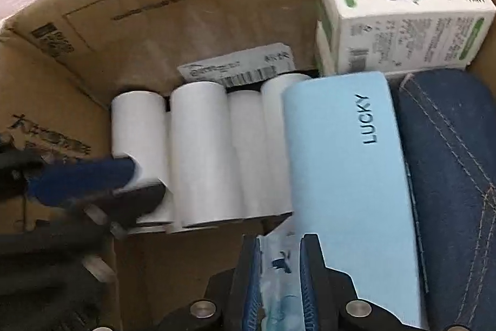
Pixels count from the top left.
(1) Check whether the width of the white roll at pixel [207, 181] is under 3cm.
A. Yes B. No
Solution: B. No
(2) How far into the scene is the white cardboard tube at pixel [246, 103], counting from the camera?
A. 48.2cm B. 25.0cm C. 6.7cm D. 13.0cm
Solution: B. 25.0cm
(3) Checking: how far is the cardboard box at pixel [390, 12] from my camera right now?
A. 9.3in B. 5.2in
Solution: B. 5.2in
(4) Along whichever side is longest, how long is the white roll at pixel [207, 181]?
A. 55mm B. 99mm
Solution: B. 99mm
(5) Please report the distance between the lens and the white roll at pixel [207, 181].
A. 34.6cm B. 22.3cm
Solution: B. 22.3cm
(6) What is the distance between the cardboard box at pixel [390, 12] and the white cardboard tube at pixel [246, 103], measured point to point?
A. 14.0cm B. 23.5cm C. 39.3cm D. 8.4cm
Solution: A. 14.0cm
